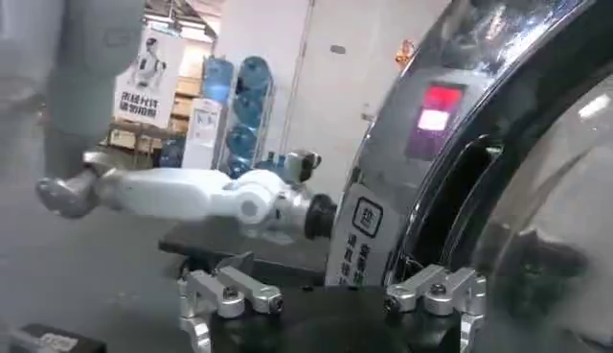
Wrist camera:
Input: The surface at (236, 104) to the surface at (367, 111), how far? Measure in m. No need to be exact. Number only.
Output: 1.3
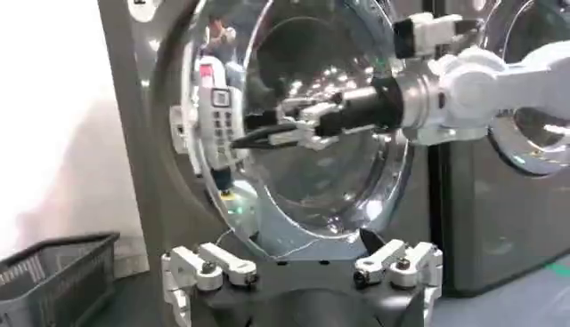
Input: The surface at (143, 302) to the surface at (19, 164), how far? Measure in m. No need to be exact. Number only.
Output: 0.8
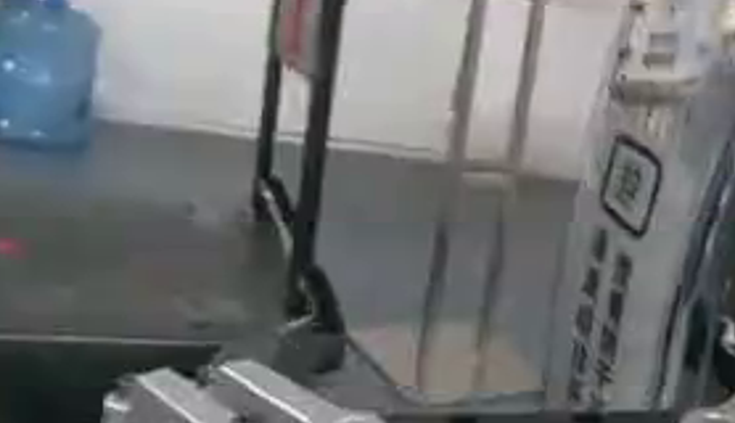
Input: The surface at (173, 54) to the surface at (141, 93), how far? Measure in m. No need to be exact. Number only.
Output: 0.2
